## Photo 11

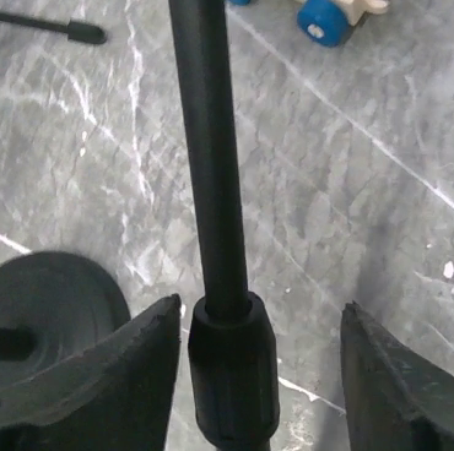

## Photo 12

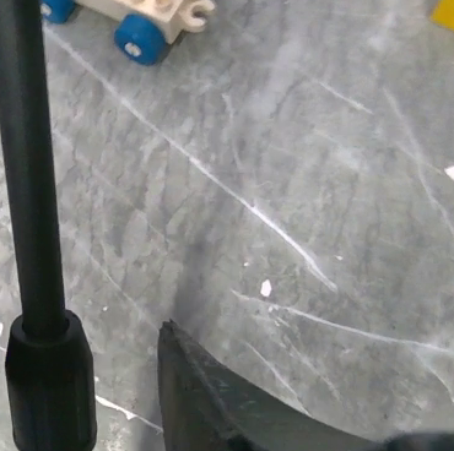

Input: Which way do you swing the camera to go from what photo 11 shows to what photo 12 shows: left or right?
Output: right
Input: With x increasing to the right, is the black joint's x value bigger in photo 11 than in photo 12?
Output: yes
